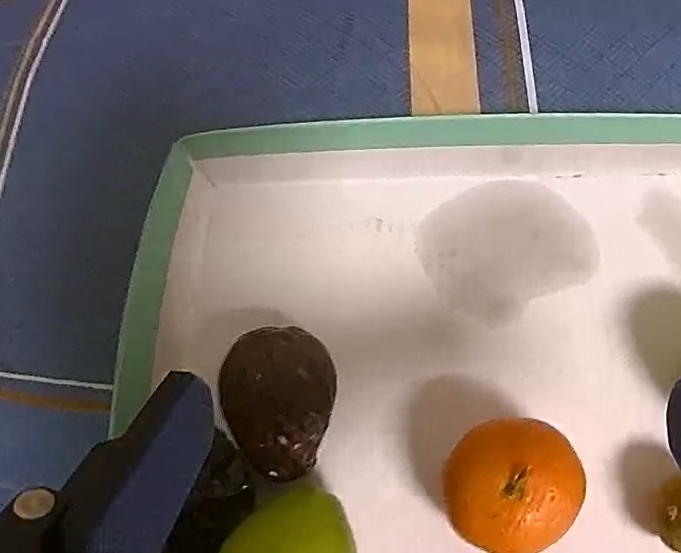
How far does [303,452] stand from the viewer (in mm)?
164

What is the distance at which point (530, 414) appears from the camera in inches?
6.81

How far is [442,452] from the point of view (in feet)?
0.571

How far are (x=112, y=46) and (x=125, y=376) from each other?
0.564 ft

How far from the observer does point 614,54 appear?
8.21 inches

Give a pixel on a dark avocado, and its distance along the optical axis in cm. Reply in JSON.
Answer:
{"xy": [278, 400], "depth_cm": 16.2}

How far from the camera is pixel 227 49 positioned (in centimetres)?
24.7

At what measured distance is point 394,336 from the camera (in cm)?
19.0

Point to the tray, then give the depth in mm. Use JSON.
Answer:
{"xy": [538, 130], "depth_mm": 183}

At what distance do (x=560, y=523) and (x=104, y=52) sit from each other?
0.895 ft

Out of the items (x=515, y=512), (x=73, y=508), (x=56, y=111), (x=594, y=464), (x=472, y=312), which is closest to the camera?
(x=73, y=508)

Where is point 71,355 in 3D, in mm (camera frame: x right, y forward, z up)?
(-103, 212, -31)

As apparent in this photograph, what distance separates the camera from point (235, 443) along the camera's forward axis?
16.7 cm

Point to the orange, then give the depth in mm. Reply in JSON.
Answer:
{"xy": [513, 486], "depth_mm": 138}

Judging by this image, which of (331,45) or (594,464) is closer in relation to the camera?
(594,464)

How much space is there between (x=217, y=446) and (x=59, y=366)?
0.288ft

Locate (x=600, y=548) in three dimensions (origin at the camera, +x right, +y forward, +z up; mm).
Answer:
(73, 154, -83)

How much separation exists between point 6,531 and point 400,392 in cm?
13.1

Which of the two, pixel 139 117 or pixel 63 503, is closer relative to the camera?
pixel 63 503

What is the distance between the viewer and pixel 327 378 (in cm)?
16.8
